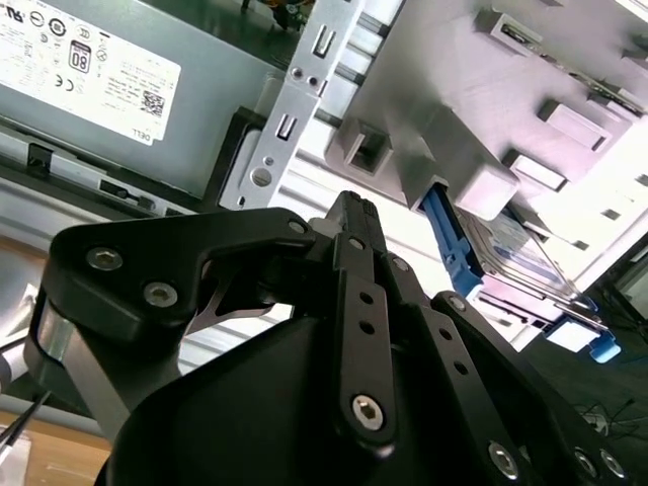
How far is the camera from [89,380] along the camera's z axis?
7.2cm

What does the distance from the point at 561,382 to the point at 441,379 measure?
1.974 metres

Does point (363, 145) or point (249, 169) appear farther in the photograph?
point (363, 145)

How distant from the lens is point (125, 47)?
17.1 centimetres

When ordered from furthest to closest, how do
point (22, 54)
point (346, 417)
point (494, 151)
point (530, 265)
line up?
point (494, 151) > point (530, 265) > point (22, 54) > point (346, 417)

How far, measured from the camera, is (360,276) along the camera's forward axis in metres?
0.106

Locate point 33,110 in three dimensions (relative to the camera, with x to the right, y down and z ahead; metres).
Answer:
(-0.136, -0.061, 0.187)

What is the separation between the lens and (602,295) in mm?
1296

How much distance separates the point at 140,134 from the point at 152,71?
0.031 m

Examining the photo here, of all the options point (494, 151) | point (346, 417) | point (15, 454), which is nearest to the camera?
point (346, 417)

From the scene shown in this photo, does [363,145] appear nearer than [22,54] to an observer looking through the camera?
No

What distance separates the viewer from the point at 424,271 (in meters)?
0.426

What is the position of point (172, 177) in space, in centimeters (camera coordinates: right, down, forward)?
(-7.6, -3.2, 20.2)

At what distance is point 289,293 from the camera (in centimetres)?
11.2

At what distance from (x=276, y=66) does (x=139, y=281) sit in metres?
0.133

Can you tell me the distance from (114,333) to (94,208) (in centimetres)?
15.6

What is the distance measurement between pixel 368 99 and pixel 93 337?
0.981 feet

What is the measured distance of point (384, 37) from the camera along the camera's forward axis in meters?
0.307

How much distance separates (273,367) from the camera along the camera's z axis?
7.4 cm

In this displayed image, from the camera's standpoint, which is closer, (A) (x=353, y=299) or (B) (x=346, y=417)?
(B) (x=346, y=417)

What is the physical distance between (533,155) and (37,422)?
100.7 cm

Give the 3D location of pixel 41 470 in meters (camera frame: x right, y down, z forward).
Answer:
(-0.616, 0.501, 0.867)

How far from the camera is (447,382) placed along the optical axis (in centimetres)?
7.8
